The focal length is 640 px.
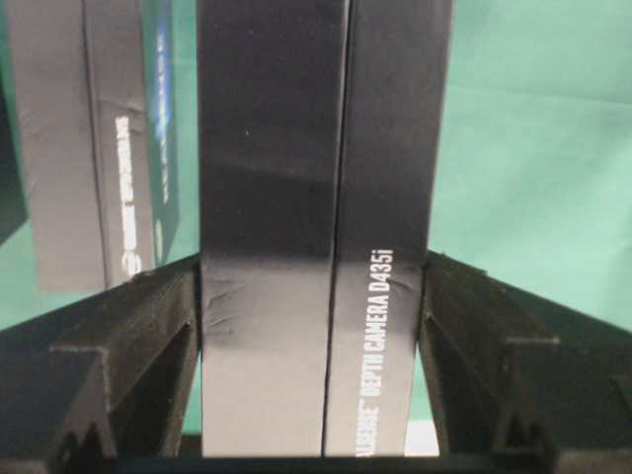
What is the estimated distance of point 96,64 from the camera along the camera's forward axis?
0.874ft

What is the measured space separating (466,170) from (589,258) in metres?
0.101

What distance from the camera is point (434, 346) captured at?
139 mm

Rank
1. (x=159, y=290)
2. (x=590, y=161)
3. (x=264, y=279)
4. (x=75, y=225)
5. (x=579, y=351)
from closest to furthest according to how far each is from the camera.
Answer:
(x=579, y=351), (x=159, y=290), (x=264, y=279), (x=75, y=225), (x=590, y=161)

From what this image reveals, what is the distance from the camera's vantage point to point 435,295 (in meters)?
0.135

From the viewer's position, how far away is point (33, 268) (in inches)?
15.28

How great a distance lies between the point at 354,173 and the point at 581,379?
0.065 m

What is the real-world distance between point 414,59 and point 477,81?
25.6cm

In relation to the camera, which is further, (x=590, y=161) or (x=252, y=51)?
(x=590, y=161)

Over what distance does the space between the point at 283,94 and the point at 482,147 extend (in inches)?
10.77

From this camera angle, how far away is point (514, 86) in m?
0.365

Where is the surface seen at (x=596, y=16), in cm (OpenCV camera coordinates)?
(15.7, -12.7, 35.4)

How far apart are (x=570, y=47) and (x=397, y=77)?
0.909 feet

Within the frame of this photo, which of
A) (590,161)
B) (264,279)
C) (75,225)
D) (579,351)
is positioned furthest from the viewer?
(590,161)

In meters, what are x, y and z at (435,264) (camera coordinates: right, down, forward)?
(0.026, 0.004, 0.137)

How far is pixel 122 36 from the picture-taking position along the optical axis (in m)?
0.263

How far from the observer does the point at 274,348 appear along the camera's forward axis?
0.144 m

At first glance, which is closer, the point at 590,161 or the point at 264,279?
the point at 264,279

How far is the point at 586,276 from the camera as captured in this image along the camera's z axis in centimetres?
40.9

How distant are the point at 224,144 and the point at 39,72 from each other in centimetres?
17.7

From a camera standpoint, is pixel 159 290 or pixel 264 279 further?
pixel 264 279

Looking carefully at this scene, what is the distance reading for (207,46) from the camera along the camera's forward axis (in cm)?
12.1

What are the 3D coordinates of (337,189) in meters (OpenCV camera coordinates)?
(0.005, -0.012, 0.133)
